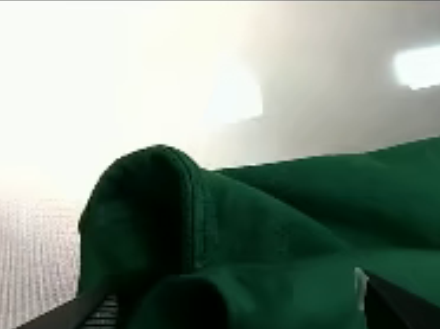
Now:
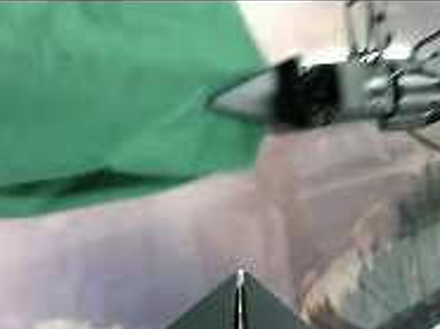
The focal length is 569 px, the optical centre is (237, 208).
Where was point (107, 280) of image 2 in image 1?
out of view
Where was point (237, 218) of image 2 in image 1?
out of view
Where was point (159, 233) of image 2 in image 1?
out of view
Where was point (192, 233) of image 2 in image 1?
out of view
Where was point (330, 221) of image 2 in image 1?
out of view
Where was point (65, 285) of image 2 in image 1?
out of view
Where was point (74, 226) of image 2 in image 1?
out of view
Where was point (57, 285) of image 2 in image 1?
out of view
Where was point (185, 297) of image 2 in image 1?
out of view
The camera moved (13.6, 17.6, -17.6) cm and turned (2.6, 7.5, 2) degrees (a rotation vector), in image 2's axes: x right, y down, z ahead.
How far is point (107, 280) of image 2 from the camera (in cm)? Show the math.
Same point in image 1: out of view, so can't triangulate
Estimated depth ≈ 47.4 cm
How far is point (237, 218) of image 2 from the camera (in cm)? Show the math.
Same point in image 1: out of view, so can't triangulate
Estimated depth ≈ 56.1 cm
